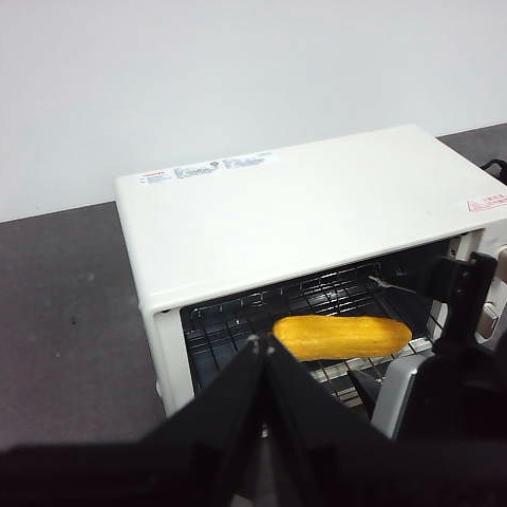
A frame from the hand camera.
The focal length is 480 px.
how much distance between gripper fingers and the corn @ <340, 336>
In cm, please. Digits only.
31.3
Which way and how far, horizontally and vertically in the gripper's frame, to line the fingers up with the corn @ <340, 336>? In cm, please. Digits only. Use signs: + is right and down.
6.7, 14.7
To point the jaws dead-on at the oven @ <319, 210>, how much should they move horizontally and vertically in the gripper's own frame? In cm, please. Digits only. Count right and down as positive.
5.0, 4.4
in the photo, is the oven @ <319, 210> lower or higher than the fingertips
higher
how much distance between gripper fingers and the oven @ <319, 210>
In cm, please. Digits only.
32.2
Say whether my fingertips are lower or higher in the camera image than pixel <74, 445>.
higher
